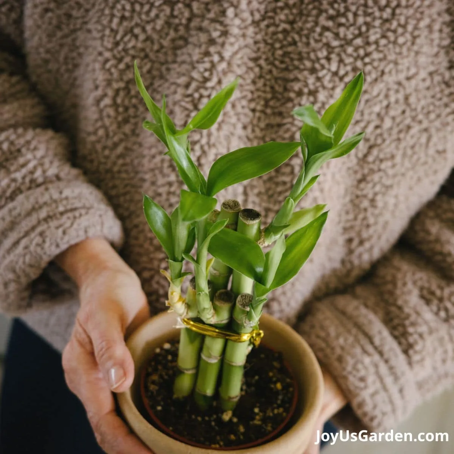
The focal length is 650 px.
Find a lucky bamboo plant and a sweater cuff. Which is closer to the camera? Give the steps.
Lucky bamboo plant: at (235, 237), depth ≈ 38.0 cm
Sweater cuff: at (361, 363), depth ≈ 55.8 cm
Compare the depths: 38.0 < 55.8
Answer: lucky bamboo plant
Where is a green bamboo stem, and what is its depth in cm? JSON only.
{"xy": [188, 350], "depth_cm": 45.0}
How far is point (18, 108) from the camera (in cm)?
58.5
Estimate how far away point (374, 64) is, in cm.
50.2
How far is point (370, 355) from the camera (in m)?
0.563
